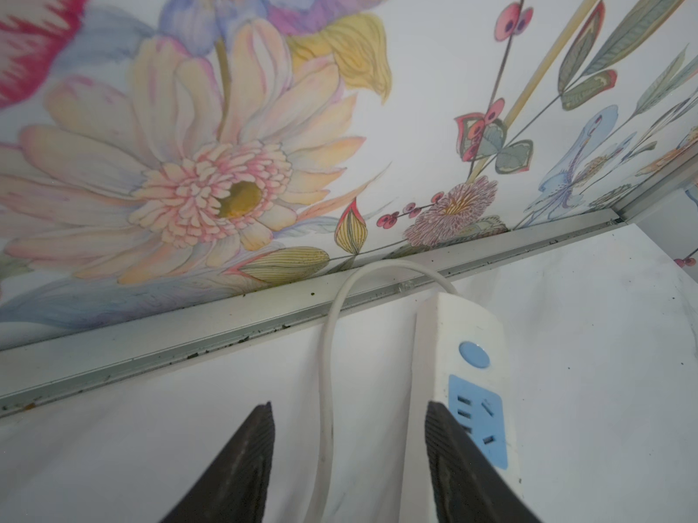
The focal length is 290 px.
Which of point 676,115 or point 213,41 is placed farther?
point 676,115

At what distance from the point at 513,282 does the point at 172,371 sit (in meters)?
0.271

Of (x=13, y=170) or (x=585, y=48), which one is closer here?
(x=13, y=170)

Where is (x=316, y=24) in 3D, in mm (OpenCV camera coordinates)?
(-10, -69, 90)

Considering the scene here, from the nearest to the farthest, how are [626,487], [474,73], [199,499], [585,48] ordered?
[199,499] → [474,73] → [585,48] → [626,487]

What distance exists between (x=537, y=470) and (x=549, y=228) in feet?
0.984

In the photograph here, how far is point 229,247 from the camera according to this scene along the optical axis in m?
0.153

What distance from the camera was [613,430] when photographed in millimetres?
214

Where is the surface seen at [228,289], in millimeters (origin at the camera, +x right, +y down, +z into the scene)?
(-76, 16, 186)

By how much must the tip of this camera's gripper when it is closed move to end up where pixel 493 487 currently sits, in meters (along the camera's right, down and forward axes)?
(0.029, -0.004, -0.034)

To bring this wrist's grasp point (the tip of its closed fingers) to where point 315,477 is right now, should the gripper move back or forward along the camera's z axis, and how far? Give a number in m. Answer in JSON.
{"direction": "forward", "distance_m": 0.043}

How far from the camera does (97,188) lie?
0.101 meters

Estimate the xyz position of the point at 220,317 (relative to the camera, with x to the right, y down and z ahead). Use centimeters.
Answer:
(-7.6, 3.1, 17.5)

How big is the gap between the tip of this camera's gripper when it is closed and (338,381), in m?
0.073

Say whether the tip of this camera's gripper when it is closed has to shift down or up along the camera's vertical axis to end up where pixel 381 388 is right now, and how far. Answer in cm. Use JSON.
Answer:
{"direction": "down", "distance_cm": 2.1}

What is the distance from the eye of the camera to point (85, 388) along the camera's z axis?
0.438 feet

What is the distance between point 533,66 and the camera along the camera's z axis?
0.147m

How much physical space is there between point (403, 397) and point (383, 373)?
17 mm

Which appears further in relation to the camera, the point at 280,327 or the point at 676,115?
the point at 676,115

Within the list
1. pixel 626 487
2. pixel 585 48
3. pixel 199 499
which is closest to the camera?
pixel 199 499

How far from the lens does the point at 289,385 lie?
15.8 centimetres

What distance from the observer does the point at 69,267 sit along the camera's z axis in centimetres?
12.1

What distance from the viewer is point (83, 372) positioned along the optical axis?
0.453ft

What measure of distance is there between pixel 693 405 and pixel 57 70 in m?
0.453

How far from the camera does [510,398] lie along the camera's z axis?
16.2 cm

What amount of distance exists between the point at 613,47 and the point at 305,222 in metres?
0.199

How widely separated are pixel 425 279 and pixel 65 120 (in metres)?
0.220
